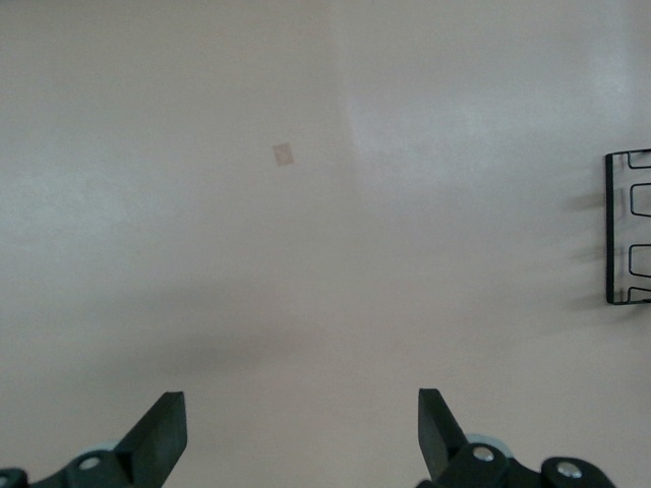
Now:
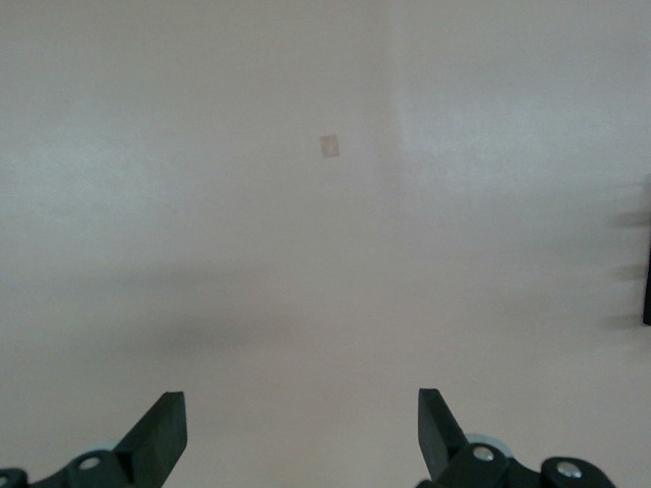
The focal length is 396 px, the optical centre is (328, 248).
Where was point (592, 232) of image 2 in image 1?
[548, 217]
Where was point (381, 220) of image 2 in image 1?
[341, 222]
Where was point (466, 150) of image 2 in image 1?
[417, 148]
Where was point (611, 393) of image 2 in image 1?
[584, 375]
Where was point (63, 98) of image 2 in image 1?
[18, 127]
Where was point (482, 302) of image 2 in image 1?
[448, 295]
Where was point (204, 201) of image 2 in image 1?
[165, 218]
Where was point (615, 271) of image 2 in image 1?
[575, 254]
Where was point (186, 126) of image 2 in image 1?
[142, 146]
